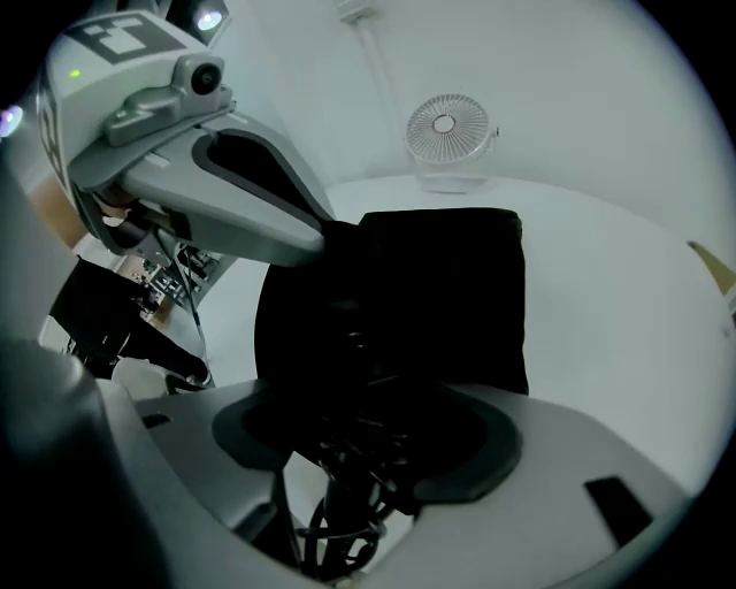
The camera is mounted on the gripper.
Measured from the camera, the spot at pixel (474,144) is 19 centimetres away.
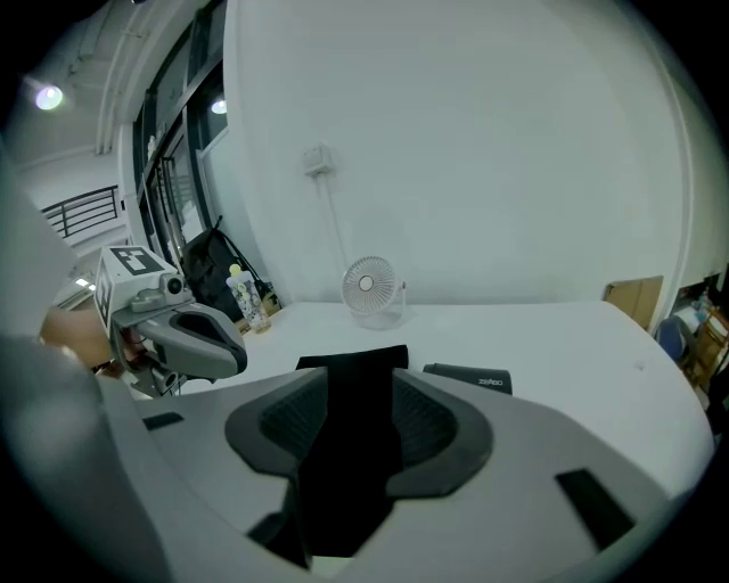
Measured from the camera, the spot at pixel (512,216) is 39 centimetres away.
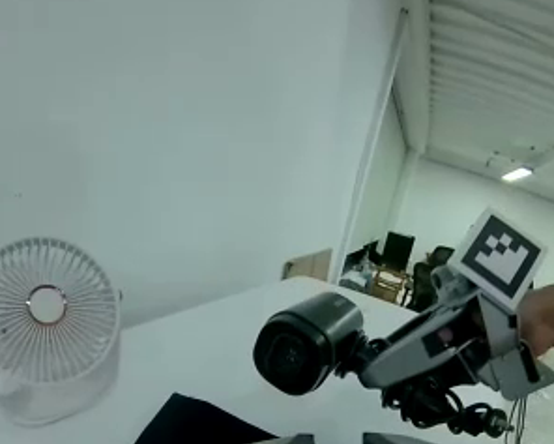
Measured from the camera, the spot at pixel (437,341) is 18 centimetres away.
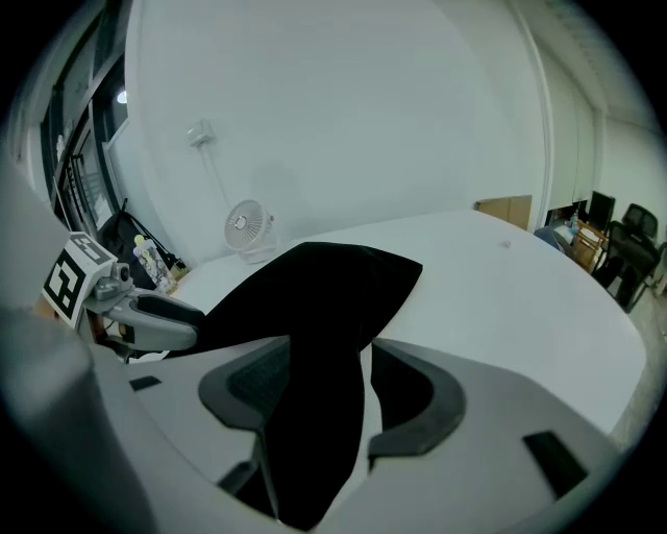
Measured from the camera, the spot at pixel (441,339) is 14 centimetres away.
